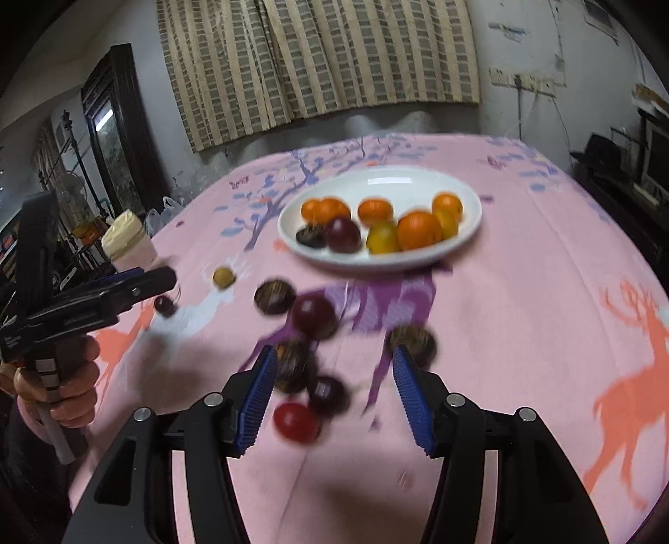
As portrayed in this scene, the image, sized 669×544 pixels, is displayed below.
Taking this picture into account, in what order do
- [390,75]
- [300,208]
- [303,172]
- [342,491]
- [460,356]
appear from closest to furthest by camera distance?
1. [342,491]
2. [460,356]
3. [300,208]
4. [303,172]
5. [390,75]

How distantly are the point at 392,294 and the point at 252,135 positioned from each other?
124.8 centimetres

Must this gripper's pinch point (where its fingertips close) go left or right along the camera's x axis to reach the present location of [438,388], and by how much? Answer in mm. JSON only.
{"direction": "right", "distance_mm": 36}

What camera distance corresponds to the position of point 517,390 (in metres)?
0.134

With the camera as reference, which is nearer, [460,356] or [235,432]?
[235,432]

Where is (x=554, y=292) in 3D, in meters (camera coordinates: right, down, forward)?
(0.204, 0.007, 0.177)

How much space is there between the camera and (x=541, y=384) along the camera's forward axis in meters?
0.129

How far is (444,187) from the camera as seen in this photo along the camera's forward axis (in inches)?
13.01

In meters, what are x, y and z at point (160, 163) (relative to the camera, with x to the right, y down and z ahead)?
(-1.167, -0.810, 1.279)

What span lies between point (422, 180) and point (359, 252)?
184mm

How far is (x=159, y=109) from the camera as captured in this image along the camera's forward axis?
1013mm

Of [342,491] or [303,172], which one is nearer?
[342,491]

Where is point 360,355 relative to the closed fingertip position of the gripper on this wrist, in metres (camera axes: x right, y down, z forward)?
(0.017, 0.017, 0.064)

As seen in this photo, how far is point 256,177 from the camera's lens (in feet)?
1.978

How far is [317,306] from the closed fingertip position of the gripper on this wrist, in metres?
0.074

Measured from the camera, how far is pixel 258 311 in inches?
9.99

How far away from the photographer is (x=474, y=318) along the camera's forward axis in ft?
0.614

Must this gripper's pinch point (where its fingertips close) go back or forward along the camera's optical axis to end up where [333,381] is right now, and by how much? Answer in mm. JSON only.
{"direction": "forward", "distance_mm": 30}

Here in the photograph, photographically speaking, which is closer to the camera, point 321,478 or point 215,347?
point 321,478

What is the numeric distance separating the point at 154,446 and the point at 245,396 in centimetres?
3.7

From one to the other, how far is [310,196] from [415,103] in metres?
0.877

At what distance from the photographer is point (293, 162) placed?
618 millimetres

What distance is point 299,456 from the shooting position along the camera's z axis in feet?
0.460

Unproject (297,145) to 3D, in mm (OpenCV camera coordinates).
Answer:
(-186, -670, 1103)

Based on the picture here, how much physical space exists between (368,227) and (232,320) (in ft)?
0.634

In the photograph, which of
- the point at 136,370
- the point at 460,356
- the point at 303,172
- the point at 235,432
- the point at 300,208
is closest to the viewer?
the point at 235,432

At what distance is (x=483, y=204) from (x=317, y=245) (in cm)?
23.8
